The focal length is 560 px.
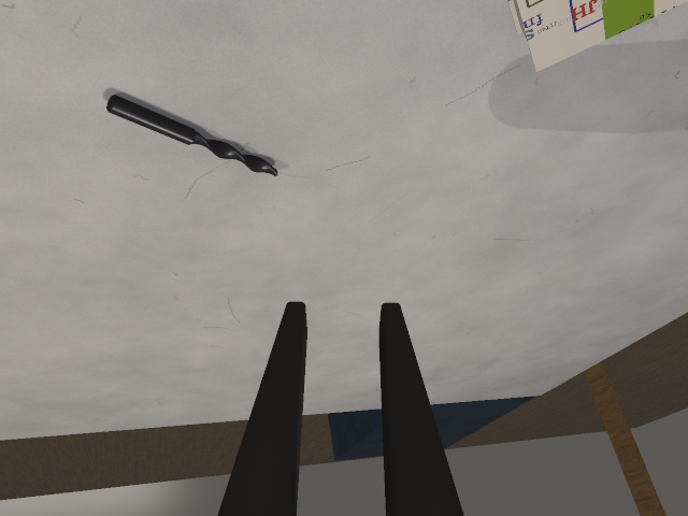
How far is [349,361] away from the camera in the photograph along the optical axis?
452 mm

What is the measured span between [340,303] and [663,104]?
0.671 feet

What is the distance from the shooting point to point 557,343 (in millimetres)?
501

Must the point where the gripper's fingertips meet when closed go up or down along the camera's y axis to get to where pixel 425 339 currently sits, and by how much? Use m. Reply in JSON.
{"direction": "down", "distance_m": 0.050}

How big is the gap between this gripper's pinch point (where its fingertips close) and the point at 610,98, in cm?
17.1

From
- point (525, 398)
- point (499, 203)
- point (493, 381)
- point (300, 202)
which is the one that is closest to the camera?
point (300, 202)

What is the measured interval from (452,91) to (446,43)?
2.3cm

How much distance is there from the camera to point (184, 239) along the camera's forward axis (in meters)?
0.266

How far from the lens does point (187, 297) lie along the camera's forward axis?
315 mm

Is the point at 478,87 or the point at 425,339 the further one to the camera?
the point at 425,339

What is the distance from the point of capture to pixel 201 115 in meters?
0.202

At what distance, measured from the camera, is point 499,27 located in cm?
19.0

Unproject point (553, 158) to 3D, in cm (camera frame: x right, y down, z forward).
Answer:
(9.7, -4.6, 25.9)

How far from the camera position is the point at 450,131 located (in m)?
0.231

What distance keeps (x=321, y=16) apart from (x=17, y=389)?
1.147 ft

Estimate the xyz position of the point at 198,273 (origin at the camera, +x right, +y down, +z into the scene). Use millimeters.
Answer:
(-77, 8, 295)

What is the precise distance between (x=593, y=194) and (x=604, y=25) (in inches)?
5.40

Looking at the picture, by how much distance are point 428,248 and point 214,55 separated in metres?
0.171

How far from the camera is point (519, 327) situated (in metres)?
0.448

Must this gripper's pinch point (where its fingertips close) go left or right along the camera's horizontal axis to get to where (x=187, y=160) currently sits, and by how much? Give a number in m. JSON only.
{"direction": "left", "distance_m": 0.061}

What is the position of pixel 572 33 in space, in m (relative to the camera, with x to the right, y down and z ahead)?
(0.070, -0.069, 0.171)

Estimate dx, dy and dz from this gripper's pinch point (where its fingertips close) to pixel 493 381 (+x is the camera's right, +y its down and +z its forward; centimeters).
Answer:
(15.4, 11.3, 45.0)

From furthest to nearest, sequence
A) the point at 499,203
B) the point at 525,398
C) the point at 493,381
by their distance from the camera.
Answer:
the point at 525,398 > the point at 493,381 > the point at 499,203

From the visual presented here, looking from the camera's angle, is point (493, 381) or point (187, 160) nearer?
point (187, 160)

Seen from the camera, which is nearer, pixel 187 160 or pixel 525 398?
pixel 187 160

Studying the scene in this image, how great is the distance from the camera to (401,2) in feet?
0.575

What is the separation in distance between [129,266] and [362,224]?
11.8 centimetres
